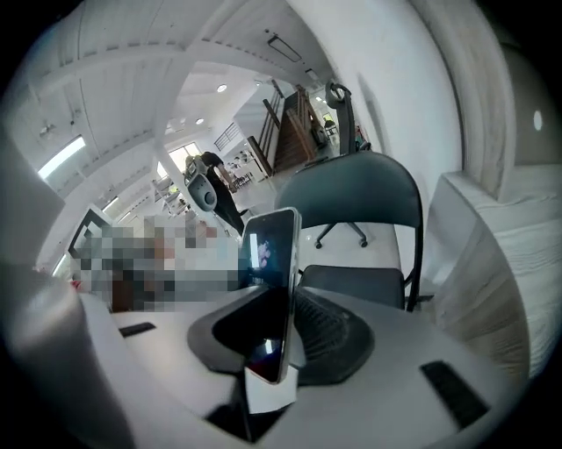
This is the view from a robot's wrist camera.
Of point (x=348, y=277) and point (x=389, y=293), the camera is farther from point (x=348, y=277).
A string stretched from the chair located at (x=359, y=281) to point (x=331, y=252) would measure 0.612m.
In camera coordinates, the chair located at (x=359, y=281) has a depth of 0.395m.
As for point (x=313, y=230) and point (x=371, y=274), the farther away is point (x=313, y=230).
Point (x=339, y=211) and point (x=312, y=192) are 0.091m apart.
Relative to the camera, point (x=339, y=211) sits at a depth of 0.331m.
